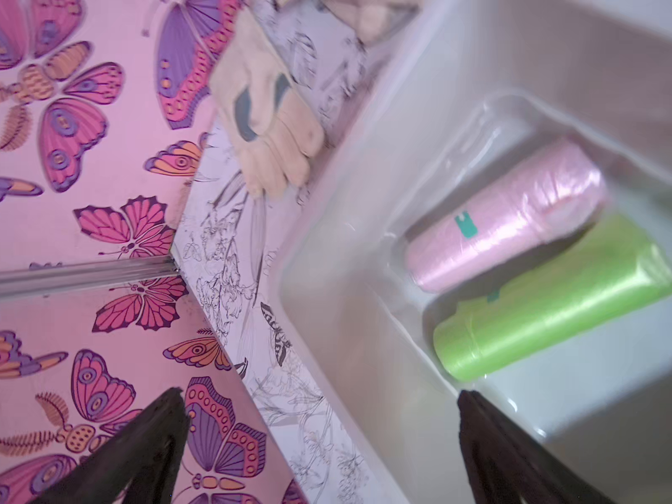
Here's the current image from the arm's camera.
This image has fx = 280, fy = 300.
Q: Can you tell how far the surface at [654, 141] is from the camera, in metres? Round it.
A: 0.15 metres
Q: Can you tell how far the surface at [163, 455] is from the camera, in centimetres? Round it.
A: 8 centimetres
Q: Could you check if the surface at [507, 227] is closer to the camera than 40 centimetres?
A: yes
